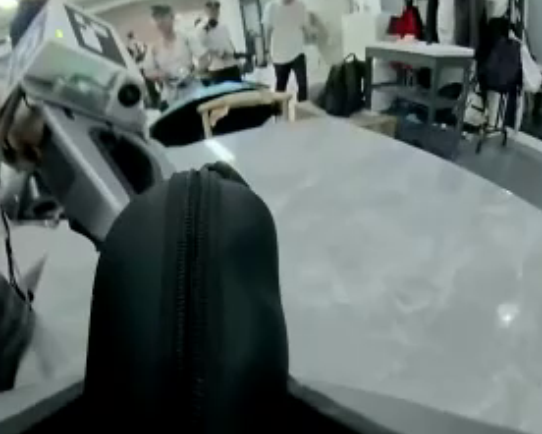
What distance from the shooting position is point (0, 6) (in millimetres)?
2295

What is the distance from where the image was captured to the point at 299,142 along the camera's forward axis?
610mm

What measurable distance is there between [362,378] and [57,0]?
362 millimetres

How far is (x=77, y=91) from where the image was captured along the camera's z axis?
159 millimetres

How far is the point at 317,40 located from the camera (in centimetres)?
339.3

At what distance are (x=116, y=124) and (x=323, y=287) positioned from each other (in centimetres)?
23.4

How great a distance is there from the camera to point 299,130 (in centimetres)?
66.9

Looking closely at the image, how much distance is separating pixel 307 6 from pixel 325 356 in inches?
158.31

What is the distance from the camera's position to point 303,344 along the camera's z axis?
239mm

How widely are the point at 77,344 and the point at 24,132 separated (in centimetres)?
20.8

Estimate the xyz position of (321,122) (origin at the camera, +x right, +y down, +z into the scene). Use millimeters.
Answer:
(121, -219, 699)

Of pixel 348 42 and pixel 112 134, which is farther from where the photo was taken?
pixel 348 42

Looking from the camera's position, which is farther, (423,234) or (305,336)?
(423,234)

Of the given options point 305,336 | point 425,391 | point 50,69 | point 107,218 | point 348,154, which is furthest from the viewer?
point 348,154

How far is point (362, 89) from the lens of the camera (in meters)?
2.216

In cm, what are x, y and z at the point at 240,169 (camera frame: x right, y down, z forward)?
(-5.2, -8.4, 52.8)

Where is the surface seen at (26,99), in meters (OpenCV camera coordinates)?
(-0.142, -0.076, 0.133)

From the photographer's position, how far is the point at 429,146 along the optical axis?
218.4 centimetres

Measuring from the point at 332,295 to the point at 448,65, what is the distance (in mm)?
2037

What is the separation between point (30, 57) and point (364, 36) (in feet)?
10.714

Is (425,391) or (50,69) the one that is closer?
(50,69)

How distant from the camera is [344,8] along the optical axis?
2828 millimetres

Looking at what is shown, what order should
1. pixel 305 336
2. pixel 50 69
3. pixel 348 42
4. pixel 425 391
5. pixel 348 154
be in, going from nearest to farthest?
1. pixel 50 69
2. pixel 425 391
3. pixel 305 336
4. pixel 348 154
5. pixel 348 42
